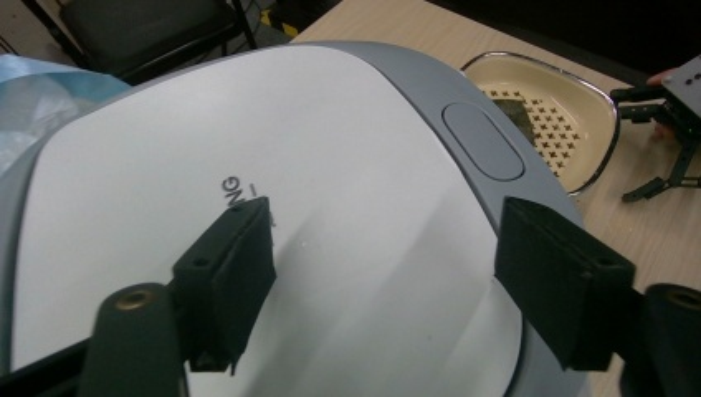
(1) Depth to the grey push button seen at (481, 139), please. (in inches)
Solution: Approximately 5.6 inches.
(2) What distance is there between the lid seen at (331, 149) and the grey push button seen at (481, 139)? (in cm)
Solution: The distance is about 6.0 centimeters.
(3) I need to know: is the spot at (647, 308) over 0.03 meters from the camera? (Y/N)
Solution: Y
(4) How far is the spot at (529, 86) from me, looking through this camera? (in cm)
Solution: Somewhere near 35.1 centimeters.
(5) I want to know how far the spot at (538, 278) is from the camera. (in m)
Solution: The camera is 0.078 meters from the spot at (538, 278).
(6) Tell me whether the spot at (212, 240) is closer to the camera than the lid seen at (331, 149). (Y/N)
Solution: Y
